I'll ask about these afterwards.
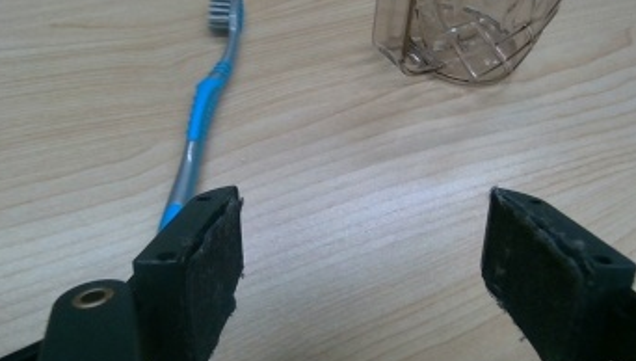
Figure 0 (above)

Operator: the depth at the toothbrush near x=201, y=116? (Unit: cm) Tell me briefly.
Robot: Roughly 17.6 cm from the viewpoint.
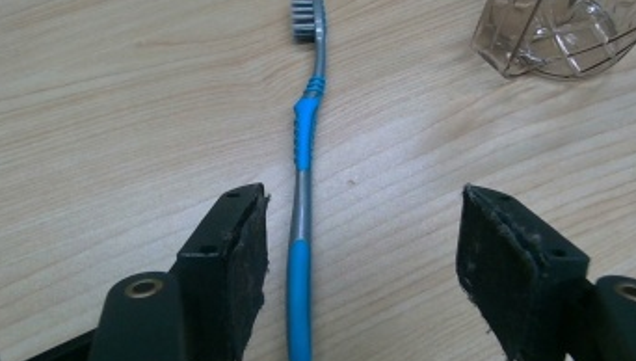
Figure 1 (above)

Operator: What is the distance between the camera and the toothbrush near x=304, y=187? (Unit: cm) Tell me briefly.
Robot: 16.8 cm or so.
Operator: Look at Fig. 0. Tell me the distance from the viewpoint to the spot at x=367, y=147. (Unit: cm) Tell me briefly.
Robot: Approximately 18.7 cm.
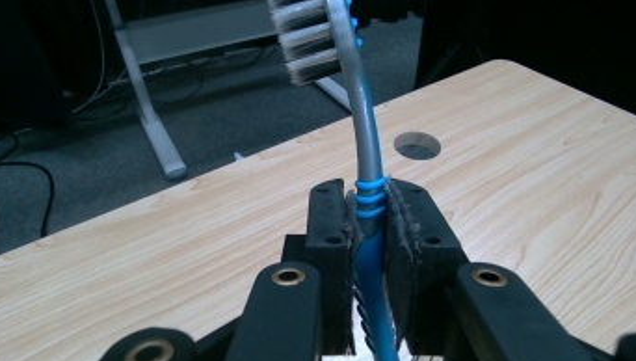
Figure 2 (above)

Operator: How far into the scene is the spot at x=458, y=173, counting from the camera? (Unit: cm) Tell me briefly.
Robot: Roughly 39.2 cm.
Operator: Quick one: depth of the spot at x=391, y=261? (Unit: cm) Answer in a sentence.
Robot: I'd estimate 9.2 cm.
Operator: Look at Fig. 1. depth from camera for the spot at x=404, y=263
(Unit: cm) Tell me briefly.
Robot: 16.4 cm from the camera.
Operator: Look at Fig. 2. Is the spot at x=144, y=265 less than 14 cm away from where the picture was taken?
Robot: no
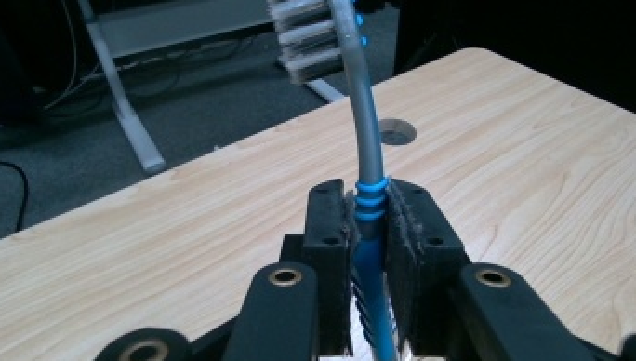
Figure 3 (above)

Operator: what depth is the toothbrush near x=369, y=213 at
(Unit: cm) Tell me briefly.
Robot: Close to 9.7 cm.
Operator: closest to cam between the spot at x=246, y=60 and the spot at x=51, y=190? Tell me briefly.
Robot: The spot at x=51, y=190, it seems.
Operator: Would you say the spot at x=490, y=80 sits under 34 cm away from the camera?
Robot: no
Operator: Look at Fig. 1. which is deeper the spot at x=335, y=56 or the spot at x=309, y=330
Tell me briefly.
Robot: The spot at x=335, y=56, by depth.
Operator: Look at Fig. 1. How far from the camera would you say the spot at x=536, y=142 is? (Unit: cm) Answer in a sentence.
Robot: Its depth is about 18.8 cm.
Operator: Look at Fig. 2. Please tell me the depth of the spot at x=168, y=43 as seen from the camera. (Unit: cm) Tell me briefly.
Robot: About 144.4 cm from the camera.
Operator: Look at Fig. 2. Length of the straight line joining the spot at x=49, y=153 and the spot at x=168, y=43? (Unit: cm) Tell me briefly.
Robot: Somewhere around 59.1 cm.
